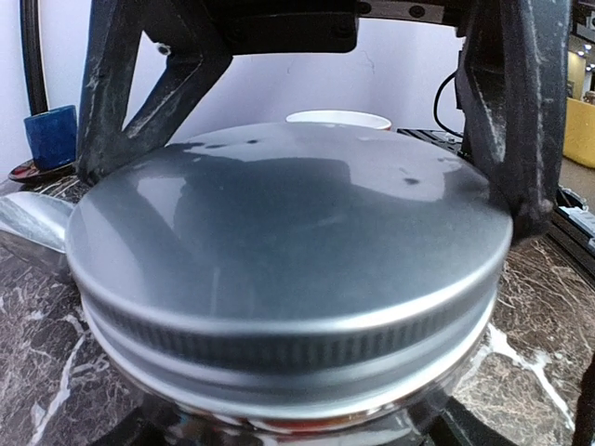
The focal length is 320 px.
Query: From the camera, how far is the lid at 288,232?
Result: ~45 mm
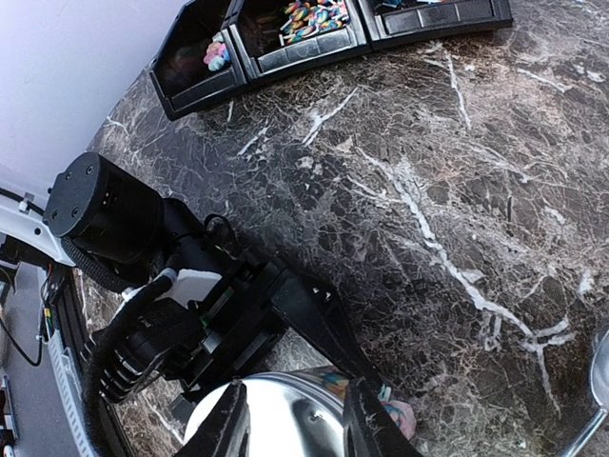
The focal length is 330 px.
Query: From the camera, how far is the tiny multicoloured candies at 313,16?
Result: ~315 mm
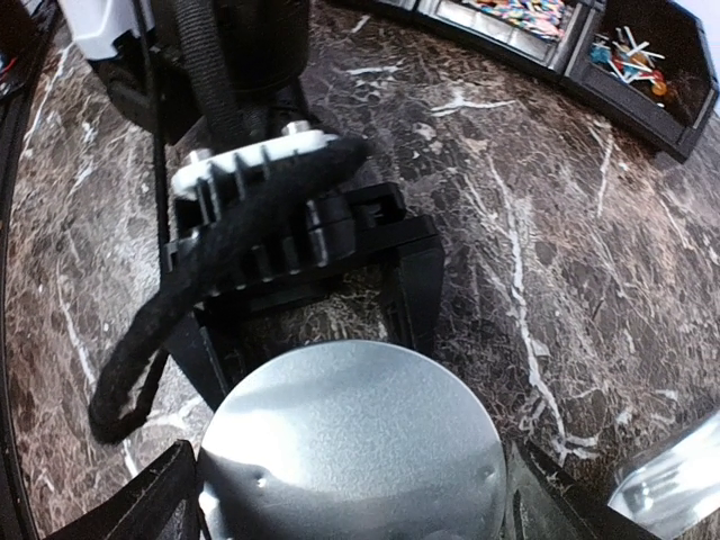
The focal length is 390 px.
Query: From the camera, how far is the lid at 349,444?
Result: ~92 mm
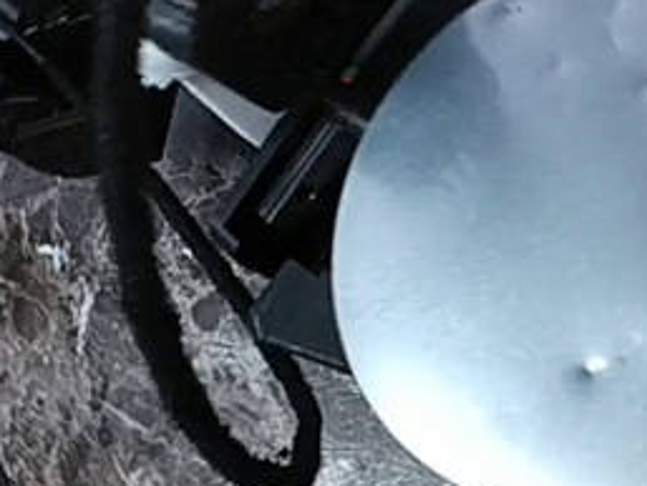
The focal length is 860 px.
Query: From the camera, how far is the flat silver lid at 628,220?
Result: ~107 mm
